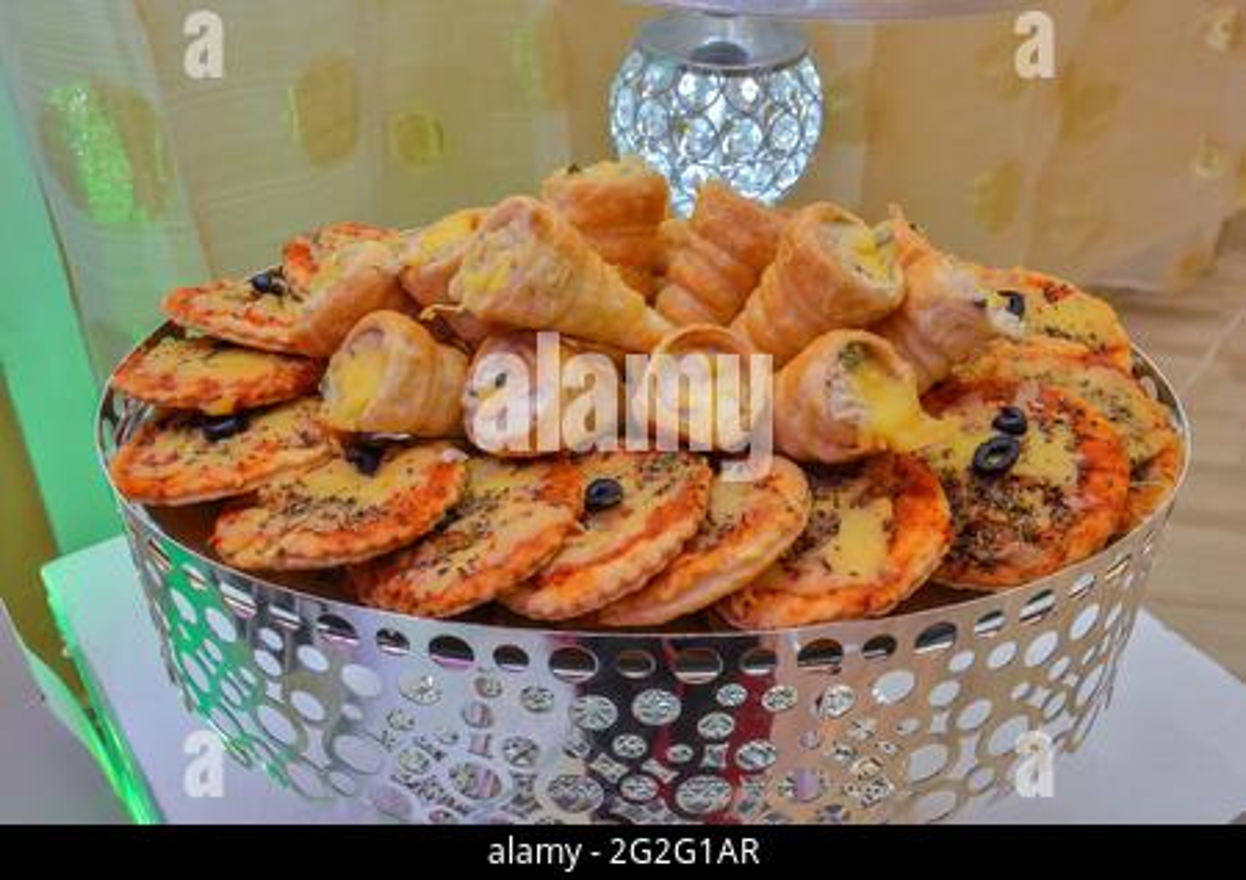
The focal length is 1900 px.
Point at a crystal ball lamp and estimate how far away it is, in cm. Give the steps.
Location: (718, 103)
Opposite edges: (613, 84), (820, 123)
Size in the image = √((820 − 613)² + (123 − 84)²) = 211 px
True size ≈ 10.4 cm
Depth = focal length × true size ÷ size in the image = 1900 × 10.4 ÷ 211 = 93.6 cm
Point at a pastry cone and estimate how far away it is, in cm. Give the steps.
Location: (549, 280)
Opposite edges: (472, 242), (663, 336)
Size in the image = √((663 − 472)² + (336 − 242)²) = 213 px
True size ≈ 7.2 cm
Depth = focal length × true size ÷ size in the image = 1900 × 7.2 ÷ 213 = 64.2 cm
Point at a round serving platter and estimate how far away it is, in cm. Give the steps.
Location: (638, 693)
Opposite edges: (173, 676), (1103, 701)
Size in the image = √((1103 − 173)² + (701 − 676)²) = 930 px
True size ≈ 30.8 cm
Depth = focal length × true size ÷ size in the image = 1900 × 30.8 ÷ 930 = 62.9 cm
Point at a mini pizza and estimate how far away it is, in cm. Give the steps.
Location: (344, 507)
Opposite edges: (214, 549), (466, 469)
Size in the image = √((466 − 214)² + (549 − 469)²) = 264 px
True size ≈ 8.9 cm
Depth = focal length × true size ÷ size in the image = 1900 × 8.9 ÷ 264 = 64.1 cm
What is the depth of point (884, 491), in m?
0.646
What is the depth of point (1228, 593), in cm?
115.1
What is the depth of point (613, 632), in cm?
60.2
